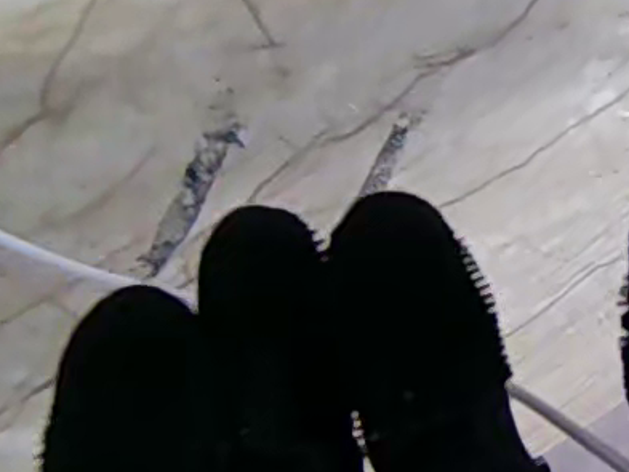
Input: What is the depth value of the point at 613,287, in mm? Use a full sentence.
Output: Relative to the camera, the point at 613,287 sits at a depth of 406 millimetres.
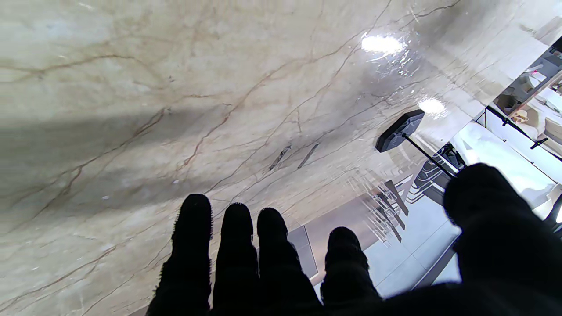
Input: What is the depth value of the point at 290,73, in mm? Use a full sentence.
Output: Relative to the camera, the point at 290,73 sits at a depth of 185 millimetres.
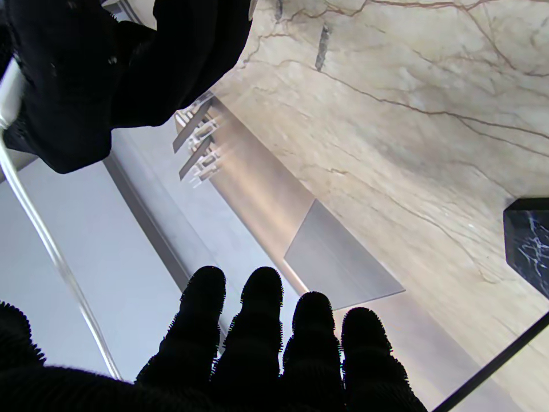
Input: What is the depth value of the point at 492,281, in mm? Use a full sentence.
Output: Relative to the camera, the point at 492,281 sits at a depth of 275 millimetres.
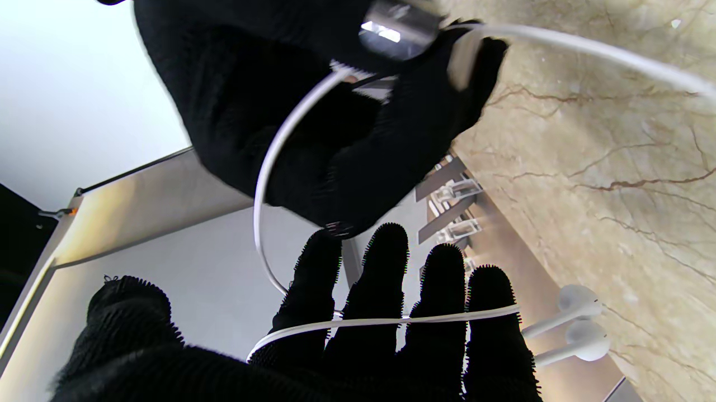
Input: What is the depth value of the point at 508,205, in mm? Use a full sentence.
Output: Relative to the camera, the point at 508,205 sits at a depth of 504 millimetres.
